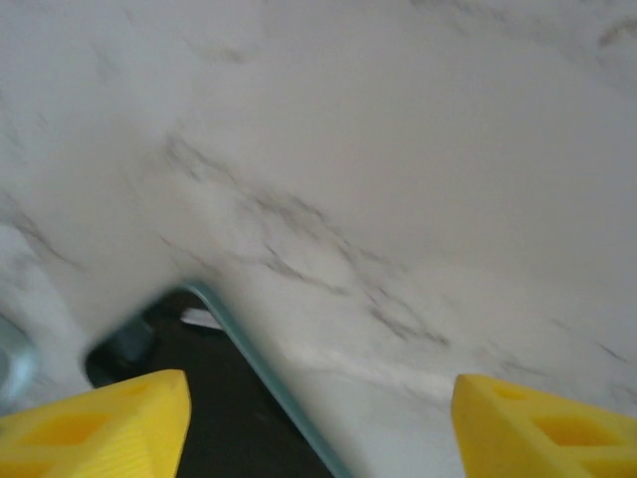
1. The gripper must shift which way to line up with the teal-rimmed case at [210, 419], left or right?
left
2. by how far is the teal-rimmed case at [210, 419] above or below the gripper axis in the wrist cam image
56 millimeters down
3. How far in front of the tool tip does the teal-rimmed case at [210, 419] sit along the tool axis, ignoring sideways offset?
around 41 millimeters
